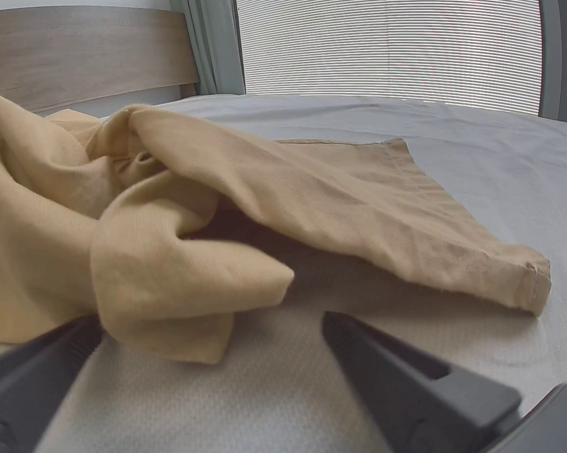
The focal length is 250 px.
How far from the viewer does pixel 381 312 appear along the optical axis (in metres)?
0.104

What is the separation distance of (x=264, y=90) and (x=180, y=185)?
126.8cm

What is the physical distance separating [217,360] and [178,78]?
1300mm

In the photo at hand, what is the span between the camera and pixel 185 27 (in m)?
0.989

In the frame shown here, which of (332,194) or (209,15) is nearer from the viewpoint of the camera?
(332,194)

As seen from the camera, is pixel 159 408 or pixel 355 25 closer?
pixel 159 408

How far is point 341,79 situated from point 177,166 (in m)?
1.158

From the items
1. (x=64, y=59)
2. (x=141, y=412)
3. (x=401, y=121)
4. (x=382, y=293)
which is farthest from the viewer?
(x=64, y=59)

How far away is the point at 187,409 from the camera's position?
0.226 feet

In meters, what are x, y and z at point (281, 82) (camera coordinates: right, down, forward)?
(0.019, -0.671, 1.102)

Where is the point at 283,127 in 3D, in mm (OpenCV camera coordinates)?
(4, -155, 390)

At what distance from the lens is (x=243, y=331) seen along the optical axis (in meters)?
0.096

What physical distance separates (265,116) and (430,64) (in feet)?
2.722

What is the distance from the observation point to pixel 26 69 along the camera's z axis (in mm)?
439

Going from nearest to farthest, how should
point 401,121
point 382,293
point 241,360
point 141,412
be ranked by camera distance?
1. point 141,412
2. point 241,360
3. point 382,293
4. point 401,121

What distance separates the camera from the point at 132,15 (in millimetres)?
723

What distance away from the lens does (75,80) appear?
608 millimetres

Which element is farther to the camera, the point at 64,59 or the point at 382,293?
the point at 64,59

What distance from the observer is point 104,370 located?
0.074 meters

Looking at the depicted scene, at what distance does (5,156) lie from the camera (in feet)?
0.180

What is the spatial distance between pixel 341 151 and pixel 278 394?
0.243 metres

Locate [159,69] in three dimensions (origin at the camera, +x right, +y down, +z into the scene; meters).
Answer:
(-0.536, -0.718, 0.921)

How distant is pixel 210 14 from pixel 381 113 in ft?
3.225
